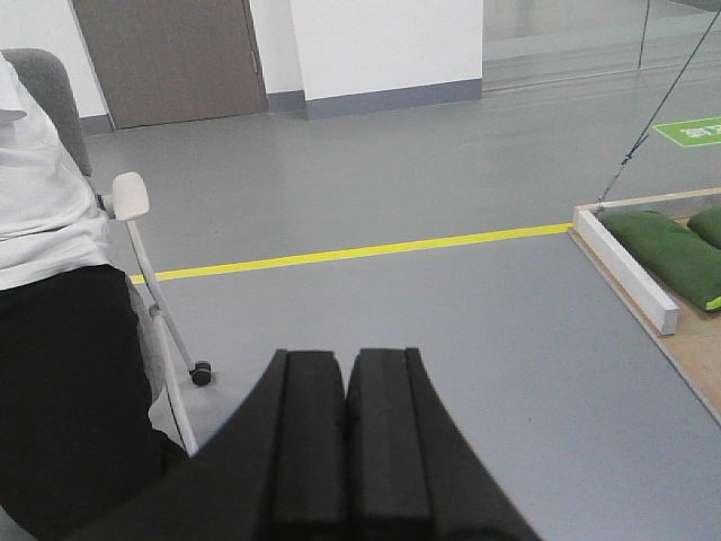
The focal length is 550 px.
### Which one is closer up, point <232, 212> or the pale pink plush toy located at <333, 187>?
Not visible.

### What's the range from the camera to the grey floor located at <451, 293>, in metres?
1.61

### From where this photo was taken, how far away is point <399, 330>, in metres?
1.50

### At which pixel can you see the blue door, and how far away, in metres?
Not visible.

